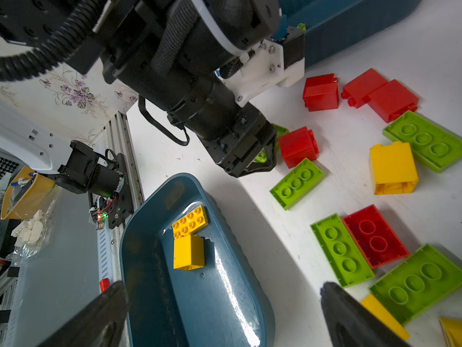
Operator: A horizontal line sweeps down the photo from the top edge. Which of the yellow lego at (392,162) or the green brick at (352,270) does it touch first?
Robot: the yellow lego
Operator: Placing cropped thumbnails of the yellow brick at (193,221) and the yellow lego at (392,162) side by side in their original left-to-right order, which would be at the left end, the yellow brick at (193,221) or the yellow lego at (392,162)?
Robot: the yellow brick
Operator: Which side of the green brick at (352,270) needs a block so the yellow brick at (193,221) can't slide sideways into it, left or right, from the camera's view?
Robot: left
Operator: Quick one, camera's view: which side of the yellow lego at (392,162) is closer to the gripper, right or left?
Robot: left
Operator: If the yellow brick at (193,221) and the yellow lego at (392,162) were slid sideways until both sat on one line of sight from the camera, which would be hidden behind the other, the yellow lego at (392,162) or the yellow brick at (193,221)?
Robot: the yellow brick
